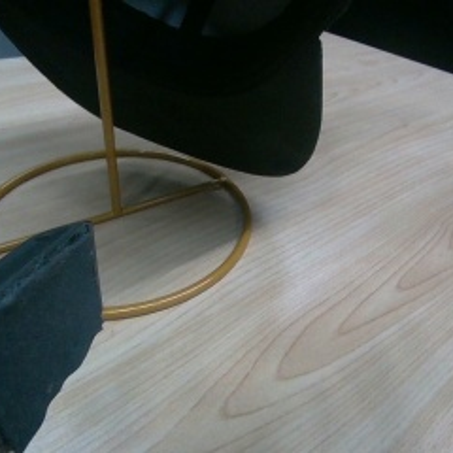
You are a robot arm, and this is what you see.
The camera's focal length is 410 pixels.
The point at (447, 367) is 0.00 metres above the table.
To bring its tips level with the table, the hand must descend 0.08 metres.
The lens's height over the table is 0.15 metres.
